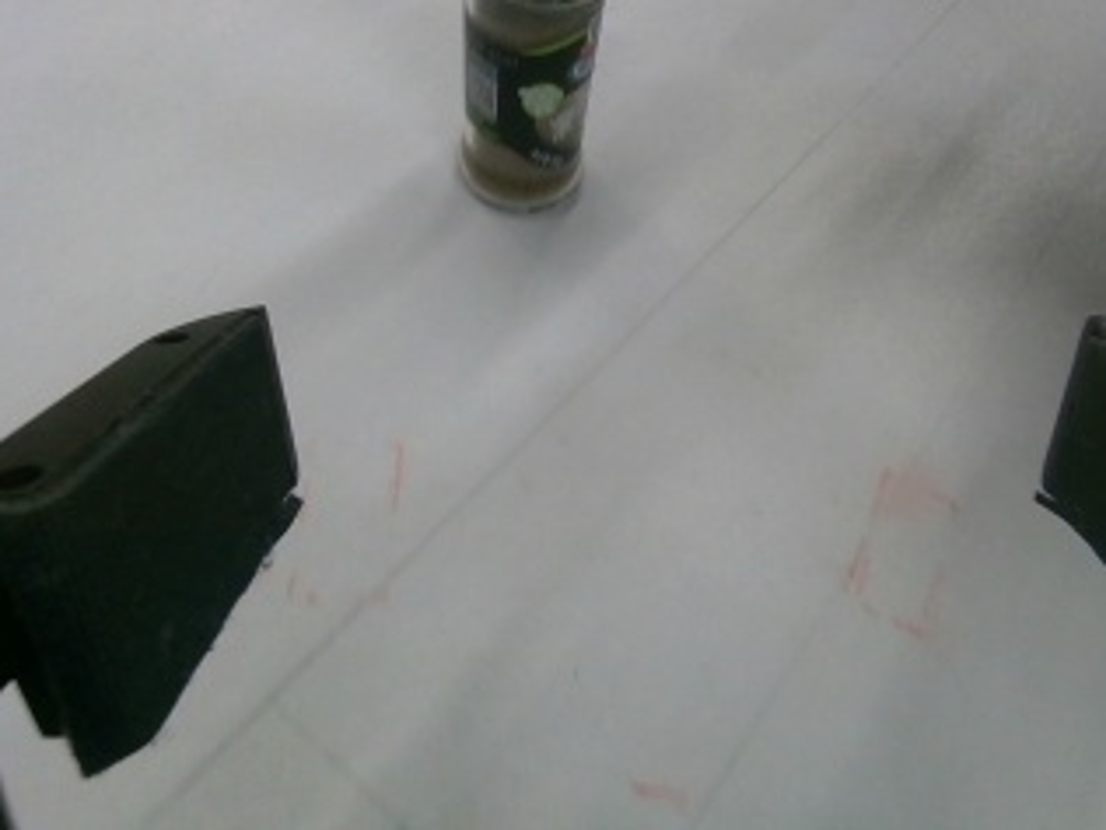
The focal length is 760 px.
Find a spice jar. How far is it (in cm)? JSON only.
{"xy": [533, 29], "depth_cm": 18.9}
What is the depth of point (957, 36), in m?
0.342
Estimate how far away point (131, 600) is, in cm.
6.3
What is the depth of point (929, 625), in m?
0.207
